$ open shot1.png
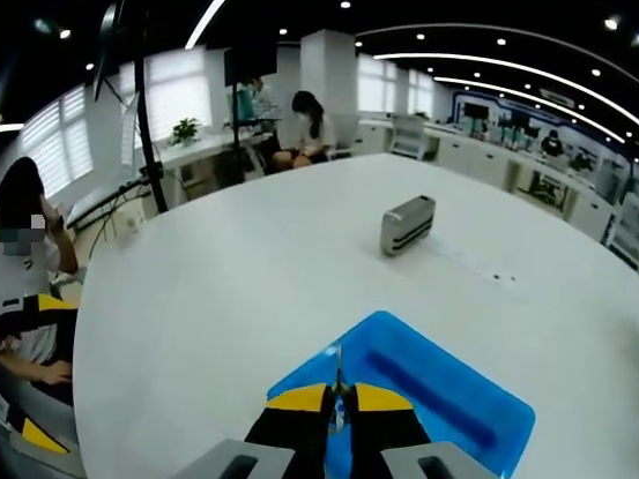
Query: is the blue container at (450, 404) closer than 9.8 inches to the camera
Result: yes
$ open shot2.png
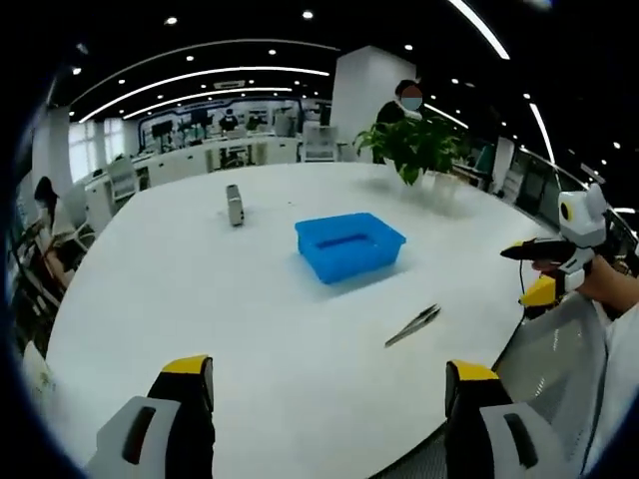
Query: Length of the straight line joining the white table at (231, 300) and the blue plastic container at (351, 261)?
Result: Going straight from the white table at (231, 300) to the blue plastic container at (351, 261) covers 7.4 inches.
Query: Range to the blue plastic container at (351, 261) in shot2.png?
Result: In camera coordinates, the blue plastic container at (351, 261) in shot2.png has a depth of 12.5 inches.
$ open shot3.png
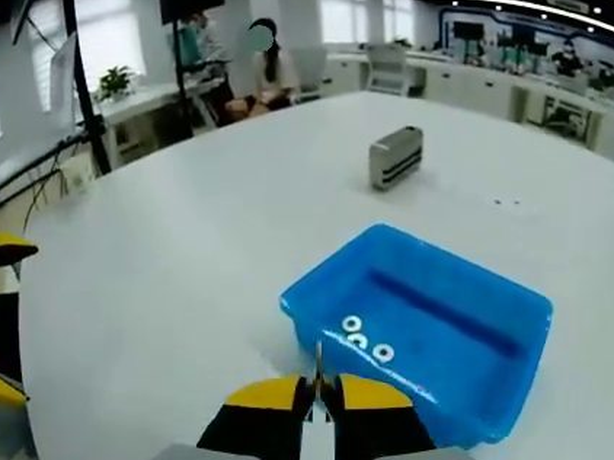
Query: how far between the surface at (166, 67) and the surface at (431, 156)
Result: Straight-line distance, the surface at (166, 67) to the surface at (431, 156): 164.1 inches.
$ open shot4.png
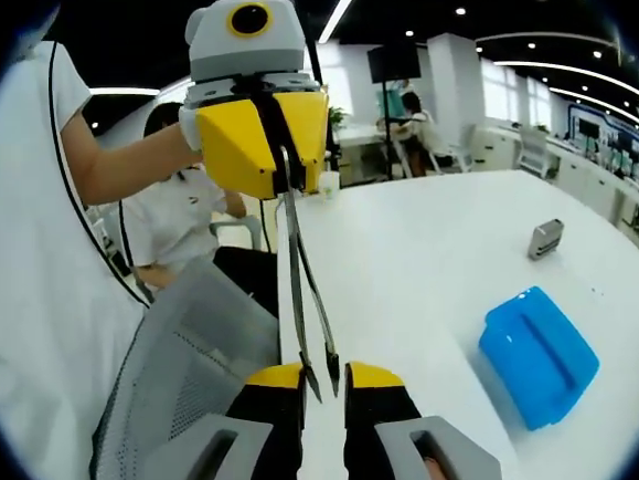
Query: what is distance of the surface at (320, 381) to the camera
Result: From the lens, the surface at (320, 381) is about 9.4 inches away.
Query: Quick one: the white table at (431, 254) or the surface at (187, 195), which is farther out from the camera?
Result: Of the surface at (187, 195) and the white table at (431, 254), the one sitting further away is the surface at (187, 195).
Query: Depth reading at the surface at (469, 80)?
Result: From the lens, the surface at (469, 80) is about 105.1 inches away.
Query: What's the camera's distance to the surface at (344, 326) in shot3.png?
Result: The surface at (344, 326) in shot3.png is at a depth of 9.2 inches.
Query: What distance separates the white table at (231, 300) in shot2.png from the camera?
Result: The depth of the white table at (231, 300) in shot2.png is 10.8 inches.
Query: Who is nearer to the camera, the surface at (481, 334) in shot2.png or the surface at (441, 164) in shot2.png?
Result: Looking at the surface at (481, 334) in shot2.png and the surface at (441, 164) in shot2.png, what sits nearer the lens is the surface at (481, 334) in shot2.png.
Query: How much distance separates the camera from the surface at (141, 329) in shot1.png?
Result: The surface at (141, 329) in shot1.png lies at roughly 9.5 inches from the camera.
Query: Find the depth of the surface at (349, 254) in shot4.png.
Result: From the lens, the surface at (349, 254) in shot4.png is about 17.5 inches away.
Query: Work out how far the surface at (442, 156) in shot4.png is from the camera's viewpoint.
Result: The z-distance from the camera to the surface at (442, 156) in shot4.png is 74.4 inches.
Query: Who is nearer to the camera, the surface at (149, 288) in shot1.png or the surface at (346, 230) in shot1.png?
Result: Of the surface at (149, 288) in shot1.png and the surface at (346, 230) in shot1.png, the lower depth value goes to the surface at (149, 288) in shot1.png.
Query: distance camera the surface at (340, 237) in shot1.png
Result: The camera sees the surface at (340, 237) in shot1.png at a depth of 16.0 inches.
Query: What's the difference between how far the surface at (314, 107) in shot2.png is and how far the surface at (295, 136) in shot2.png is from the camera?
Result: Measured from the camera, the surface at (314, 107) in shot2.png sits behind the surface at (295, 136) in shot2.png by 62.4 inches.
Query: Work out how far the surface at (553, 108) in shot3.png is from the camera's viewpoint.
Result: The surface at (553, 108) in shot3.png lies at roughly 117.6 inches from the camera.
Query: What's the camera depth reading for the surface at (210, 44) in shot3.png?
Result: From the lens, the surface at (210, 44) in shot3.png is about 62.1 inches away.
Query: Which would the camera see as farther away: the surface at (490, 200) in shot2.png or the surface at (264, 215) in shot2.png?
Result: Of the surface at (490, 200) in shot2.png and the surface at (264, 215) in shot2.png, the one with the larger depth is the surface at (490, 200) in shot2.png.
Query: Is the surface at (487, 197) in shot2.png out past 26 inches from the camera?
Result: yes
